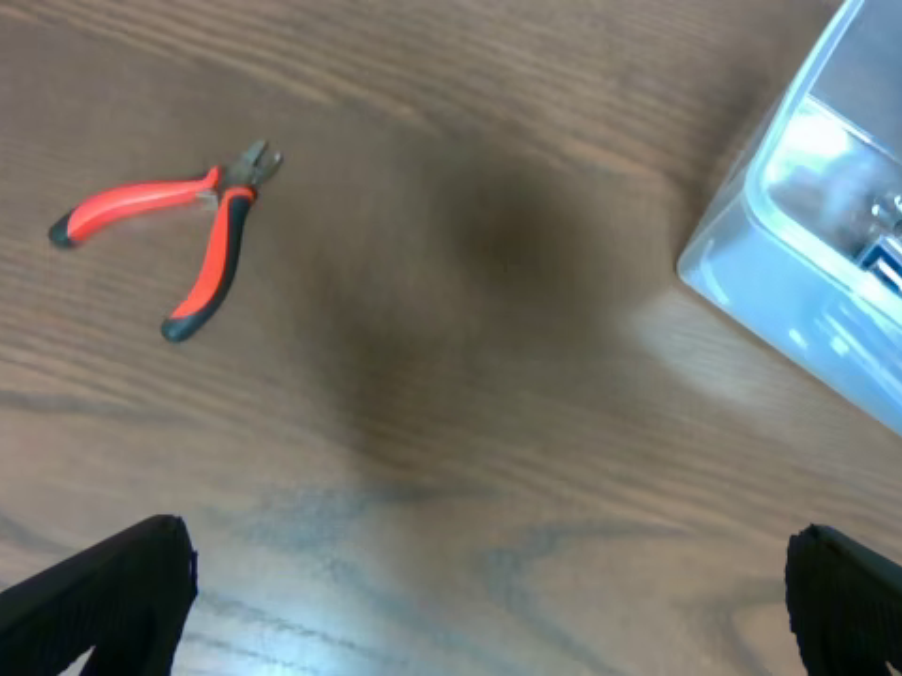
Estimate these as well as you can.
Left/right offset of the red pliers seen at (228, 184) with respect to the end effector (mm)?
left by 133 millimetres

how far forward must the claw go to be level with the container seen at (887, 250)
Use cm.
around 27.4 centimetres

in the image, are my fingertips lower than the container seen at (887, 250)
yes

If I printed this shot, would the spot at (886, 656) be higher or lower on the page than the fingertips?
lower

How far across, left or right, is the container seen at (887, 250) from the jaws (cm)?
right by 23.3 centimetres

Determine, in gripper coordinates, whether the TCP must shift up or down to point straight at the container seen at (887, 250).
down

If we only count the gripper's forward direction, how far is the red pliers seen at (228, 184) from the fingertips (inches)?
around 9.4 inches

